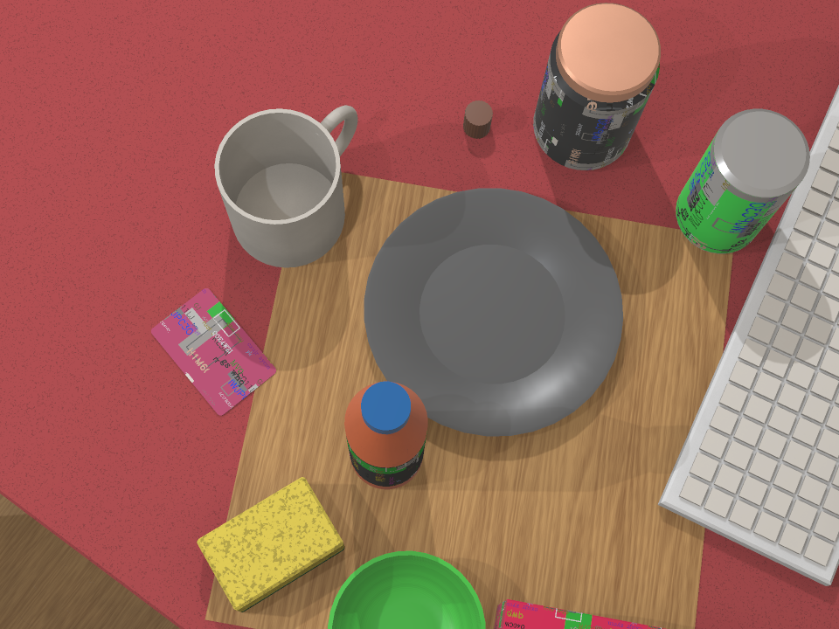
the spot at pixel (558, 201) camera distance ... 93.1 cm
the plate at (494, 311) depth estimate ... 89.9 cm
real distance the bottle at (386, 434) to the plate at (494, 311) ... 20.0 cm
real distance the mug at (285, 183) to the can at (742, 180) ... 34.3 cm
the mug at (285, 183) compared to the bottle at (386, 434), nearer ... The bottle
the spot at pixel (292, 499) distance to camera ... 82.6 cm
